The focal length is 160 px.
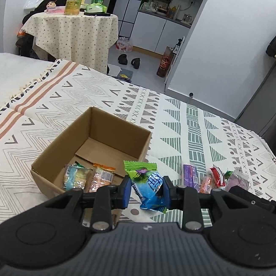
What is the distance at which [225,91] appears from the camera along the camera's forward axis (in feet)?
4.81

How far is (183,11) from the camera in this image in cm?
212.3

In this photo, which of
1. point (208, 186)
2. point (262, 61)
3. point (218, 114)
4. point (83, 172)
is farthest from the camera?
point (218, 114)

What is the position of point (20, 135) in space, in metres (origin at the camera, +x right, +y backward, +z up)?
(-0.329, -0.352, 0.008)

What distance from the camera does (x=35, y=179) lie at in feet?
0.70

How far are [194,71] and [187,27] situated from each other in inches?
50.73

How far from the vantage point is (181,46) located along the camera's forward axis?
146.6 cm

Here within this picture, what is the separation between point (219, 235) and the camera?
1.87 inches

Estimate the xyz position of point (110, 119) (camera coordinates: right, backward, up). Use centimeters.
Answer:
(-6.1, -35.0, 4.0)

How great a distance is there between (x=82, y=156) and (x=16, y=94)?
399mm

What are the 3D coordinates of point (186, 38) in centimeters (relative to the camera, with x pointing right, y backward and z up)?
(47.2, -129.4, 100.4)

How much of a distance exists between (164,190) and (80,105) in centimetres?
46.4

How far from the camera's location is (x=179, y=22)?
201.3cm

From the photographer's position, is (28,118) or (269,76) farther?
(269,76)

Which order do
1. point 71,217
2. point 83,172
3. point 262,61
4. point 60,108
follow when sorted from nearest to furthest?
point 71,217 → point 83,172 → point 60,108 → point 262,61

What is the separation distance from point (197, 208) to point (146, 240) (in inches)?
1.35

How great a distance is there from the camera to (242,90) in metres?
1.39

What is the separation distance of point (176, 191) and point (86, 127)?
0.31 metres

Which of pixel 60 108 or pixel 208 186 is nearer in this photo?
pixel 208 186

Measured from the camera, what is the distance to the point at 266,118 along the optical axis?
1.11 metres

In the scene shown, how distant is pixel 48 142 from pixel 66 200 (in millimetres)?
337

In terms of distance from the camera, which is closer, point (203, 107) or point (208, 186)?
point (208, 186)

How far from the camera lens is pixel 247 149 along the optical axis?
0.56 metres
